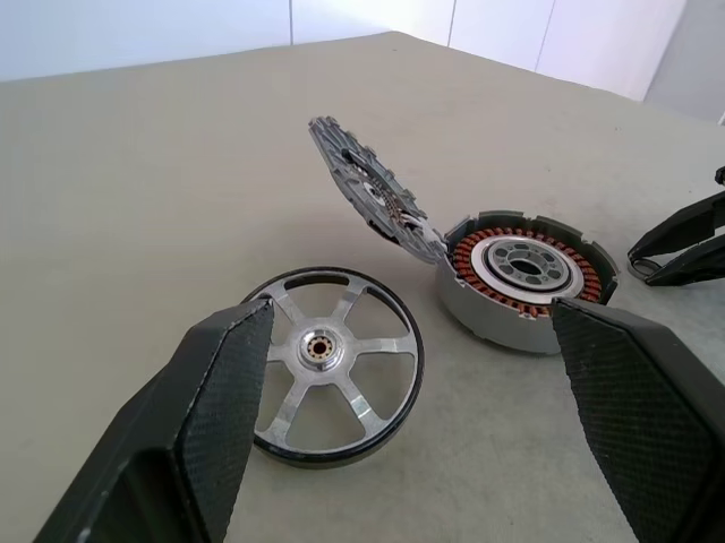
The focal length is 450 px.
The spot at pixel 672,463 and the motor housing located at 526,278 are 16 centimetres apart.
The spoked rotor located at 329,379 and the spot at pixel 515,419 are 9 centimetres apart.
The spot at pixel 259,291 and the spot at pixel 227,353 are 12 centimetres apart.
The spot at pixel 539,169 and the spot at pixel 637,353 are 34 centimetres apart.
From the viewpoint of this photo, the motor housing located at 526,278 is 22 centimetres away.
Weighing the spoked rotor located at 329,379 against the spot at pixel 672,463 for camera distance, the nearer is the spot at pixel 672,463.
When the spot at pixel 259,291 and the spot at pixel 227,353 are compared by camera distance, the farther is the spot at pixel 259,291.
Measured from the camera, the spot at pixel 539,169 is 37 centimetres away.
